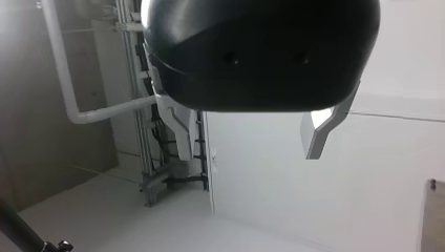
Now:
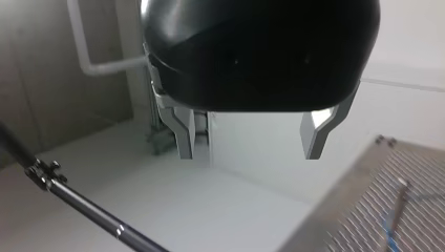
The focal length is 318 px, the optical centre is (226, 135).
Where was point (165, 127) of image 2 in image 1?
[158, 174]
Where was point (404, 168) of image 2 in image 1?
out of view
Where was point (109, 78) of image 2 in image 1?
[93, 124]
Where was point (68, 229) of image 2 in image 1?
out of view
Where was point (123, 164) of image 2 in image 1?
[114, 219]
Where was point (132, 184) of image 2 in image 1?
[127, 242]
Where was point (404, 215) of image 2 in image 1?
out of view
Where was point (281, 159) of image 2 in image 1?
[293, 203]
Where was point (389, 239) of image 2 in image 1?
out of view
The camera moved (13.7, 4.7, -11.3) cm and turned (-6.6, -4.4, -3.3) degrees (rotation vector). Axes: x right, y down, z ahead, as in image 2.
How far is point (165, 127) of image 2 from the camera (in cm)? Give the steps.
Same point in image 1: (158, 174)
Lens distortion: small
Without the rotation = (158, 174) rotated by (6.6, 4.4, 3.3) degrees = (183, 134)
Parallax in x = 183 − 165 = 18 px
Pixels from centre = 183 − 226 = -43 px
Depth = (focal length × move right − pixels from centre × move ahead) ÷ parallax = (318 × 13.7 − (-43) × (-11.3)) ÷ 18 = (4356.6 − 485.9) ÷ 18 = 3870.7 ÷ 18 = 215.0 cm
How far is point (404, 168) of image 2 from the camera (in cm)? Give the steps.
Same point in image 1: out of view, so can't triangulate
Depth ≈ 68.6 cm
